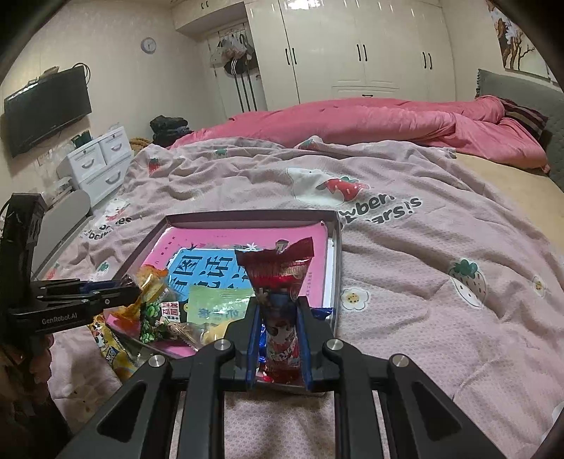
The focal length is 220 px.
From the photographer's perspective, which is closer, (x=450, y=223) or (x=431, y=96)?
(x=450, y=223)

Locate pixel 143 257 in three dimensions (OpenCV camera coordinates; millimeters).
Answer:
(-224, 17, 309)

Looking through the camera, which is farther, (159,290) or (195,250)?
(195,250)

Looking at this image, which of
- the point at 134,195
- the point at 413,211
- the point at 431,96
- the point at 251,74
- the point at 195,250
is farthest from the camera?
the point at 251,74

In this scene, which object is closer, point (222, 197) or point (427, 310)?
point (427, 310)

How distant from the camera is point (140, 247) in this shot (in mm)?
304

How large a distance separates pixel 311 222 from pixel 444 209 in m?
0.216

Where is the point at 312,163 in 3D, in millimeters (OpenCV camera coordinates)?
(71, -177, 432)

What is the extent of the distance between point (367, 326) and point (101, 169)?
5.439 ft

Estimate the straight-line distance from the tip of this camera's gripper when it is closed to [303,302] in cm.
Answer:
2.3

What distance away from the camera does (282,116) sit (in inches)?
27.06

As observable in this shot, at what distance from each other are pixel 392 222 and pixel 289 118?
0.586 metres

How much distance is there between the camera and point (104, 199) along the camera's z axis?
3.602ft

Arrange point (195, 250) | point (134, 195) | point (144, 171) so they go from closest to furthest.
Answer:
point (195, 250)
point (134, 195)
point (144, 171)

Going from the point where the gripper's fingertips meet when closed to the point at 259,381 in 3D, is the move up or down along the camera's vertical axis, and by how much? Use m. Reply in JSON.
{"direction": "down", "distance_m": 0.062}

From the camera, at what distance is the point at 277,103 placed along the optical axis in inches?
85.43

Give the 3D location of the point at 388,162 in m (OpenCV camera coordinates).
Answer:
(0.234, -0.181, 0.396)

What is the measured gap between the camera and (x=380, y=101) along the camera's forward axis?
1.014 meters

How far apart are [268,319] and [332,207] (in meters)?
0.266

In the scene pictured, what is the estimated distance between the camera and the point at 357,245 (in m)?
0.261

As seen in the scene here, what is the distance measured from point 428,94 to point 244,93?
2.529 metres

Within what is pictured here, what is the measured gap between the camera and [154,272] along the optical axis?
0.849ft

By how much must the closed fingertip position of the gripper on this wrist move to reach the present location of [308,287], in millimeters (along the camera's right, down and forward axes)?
(31, 7, 101)

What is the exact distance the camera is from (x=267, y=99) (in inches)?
84.92

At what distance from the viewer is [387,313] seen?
187 mm

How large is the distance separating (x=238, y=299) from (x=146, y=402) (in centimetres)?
15.2

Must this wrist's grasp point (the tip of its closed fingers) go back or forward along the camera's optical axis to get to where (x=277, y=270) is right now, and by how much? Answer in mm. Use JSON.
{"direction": "back", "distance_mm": 30}
